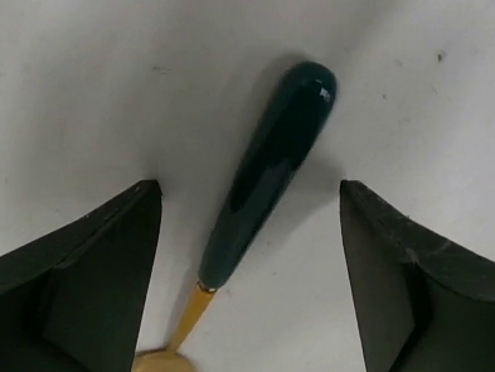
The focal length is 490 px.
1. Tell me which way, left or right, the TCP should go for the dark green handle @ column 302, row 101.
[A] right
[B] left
A
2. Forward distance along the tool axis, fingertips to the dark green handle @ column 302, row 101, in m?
0.006 metres
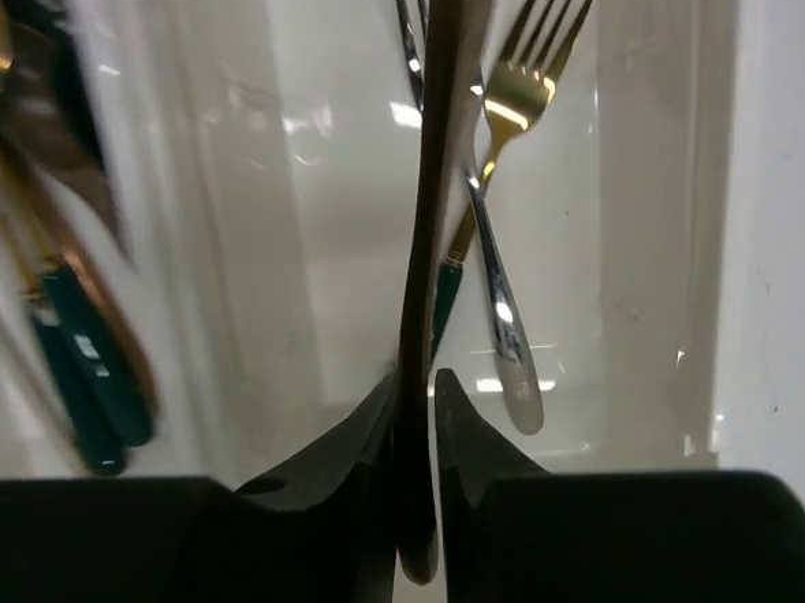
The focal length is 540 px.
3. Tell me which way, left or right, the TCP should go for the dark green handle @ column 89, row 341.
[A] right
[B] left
B
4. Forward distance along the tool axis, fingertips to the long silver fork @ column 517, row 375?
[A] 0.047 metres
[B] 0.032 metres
A
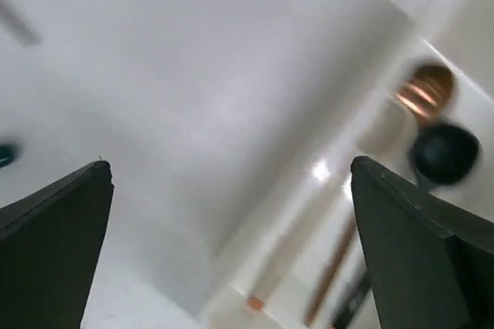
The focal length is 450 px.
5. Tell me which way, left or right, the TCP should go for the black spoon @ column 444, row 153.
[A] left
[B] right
B
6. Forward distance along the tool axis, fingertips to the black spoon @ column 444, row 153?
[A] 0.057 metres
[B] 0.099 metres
B
